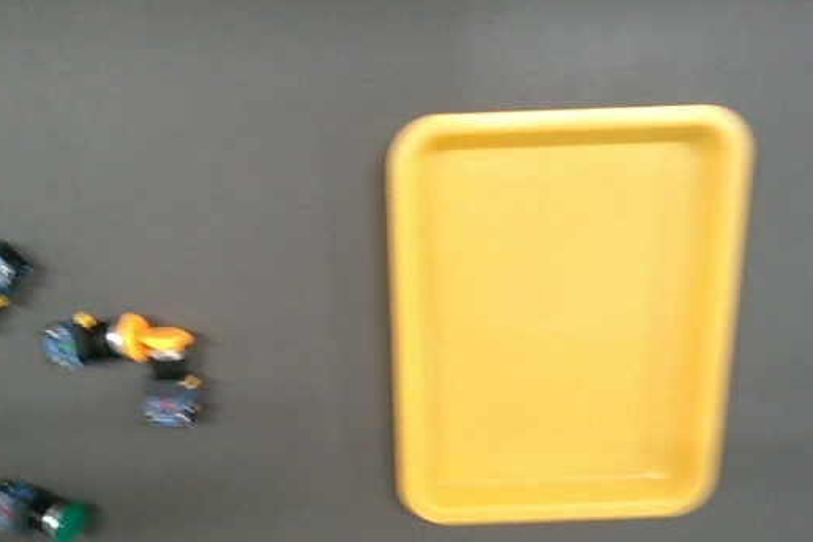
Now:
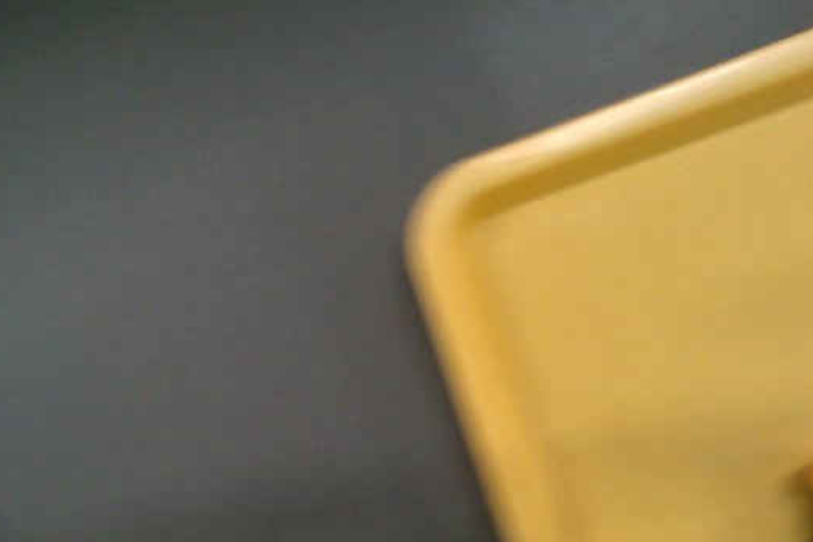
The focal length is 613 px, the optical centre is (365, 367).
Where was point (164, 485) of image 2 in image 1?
[190, 256]
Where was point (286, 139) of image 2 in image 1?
[335, 62]
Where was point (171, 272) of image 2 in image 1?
[236, 120]
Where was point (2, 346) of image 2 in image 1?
[104, 131]
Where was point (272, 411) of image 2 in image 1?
[274, 229]
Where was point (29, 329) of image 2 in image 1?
[127, 125]
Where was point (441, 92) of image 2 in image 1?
[435, 67]
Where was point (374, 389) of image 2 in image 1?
[341, 234]
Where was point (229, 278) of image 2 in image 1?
[273, 137]
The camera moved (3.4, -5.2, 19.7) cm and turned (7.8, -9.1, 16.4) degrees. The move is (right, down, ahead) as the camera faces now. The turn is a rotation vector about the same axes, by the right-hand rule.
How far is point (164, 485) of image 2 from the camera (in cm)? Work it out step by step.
In image 1: (190, 256)
Lens distortion: small
Corrected for the turn = (190, 256) rotated by (-7.8, 9.1, -16.4) degrees = (280, 380)
Shift in x = 280 − 164 = 116 px
Pixels from centre = 280 − 365 = -85 px
Depth = (focal length × move right − pixels from centre × move ahead) ÷ shift = (613 × 3.4 − (-85) × 19.7) ÷ 116 = (2084.2 − (-1674.5)) ÷ 116 = 3758.7 ÷ 116 = 32.4 cm
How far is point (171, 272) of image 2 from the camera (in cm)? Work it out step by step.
In image 1: (236, 120)
Lens distortion: small
Corrected for the turn = (236, 120) rotated by (-7.8, 9.1, -16.4) degrees = (289, 246)
Shift in x = 289 − 171 = 118 px
Pixels from centre = 289 − 365 = -76 px
Depth = (focal length × move right − pixels from centre × move ahead) ÷ shift = (613 × 3.4 − (-76) × 19.7) ÷ 118 = (2084.2 − (-1497.2)) ÷ 118 = 3581.4 ÷ 118 = 30.4 cm
